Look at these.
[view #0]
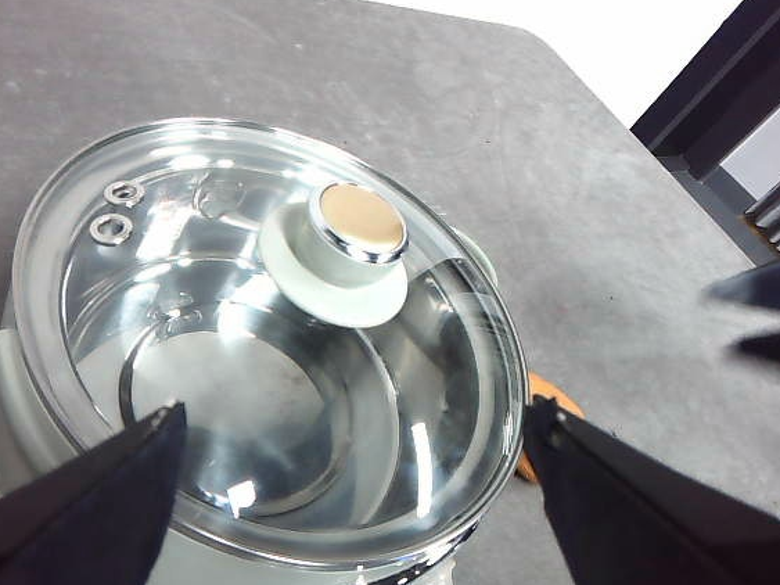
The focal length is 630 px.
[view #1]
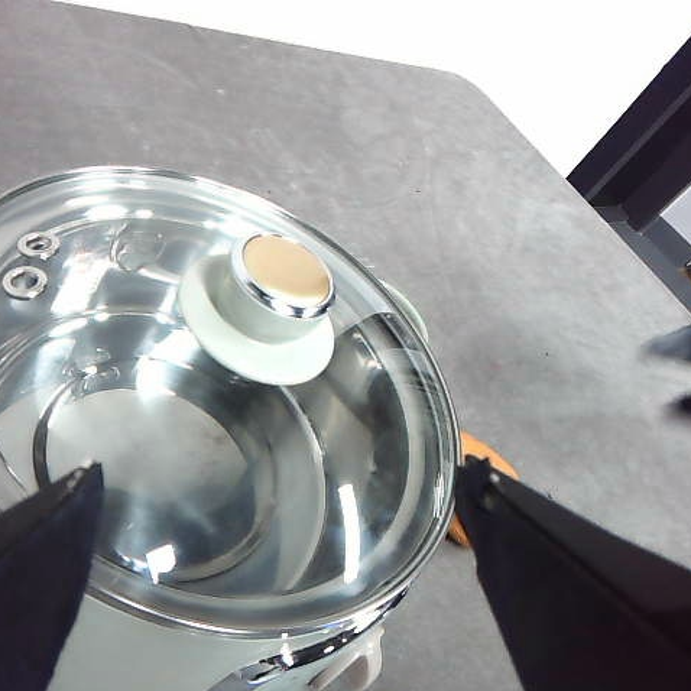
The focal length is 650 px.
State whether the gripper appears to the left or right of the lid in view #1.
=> Right
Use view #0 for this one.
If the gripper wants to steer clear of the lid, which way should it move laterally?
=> Right
